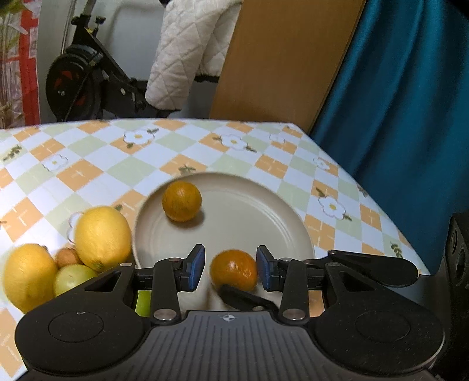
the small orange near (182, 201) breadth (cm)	4.3
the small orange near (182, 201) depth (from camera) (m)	0.219
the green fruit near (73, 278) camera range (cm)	12.6
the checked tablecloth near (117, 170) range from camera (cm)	28.0
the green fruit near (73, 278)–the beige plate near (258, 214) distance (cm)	22.0
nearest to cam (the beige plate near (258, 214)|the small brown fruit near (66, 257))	small brown fruit
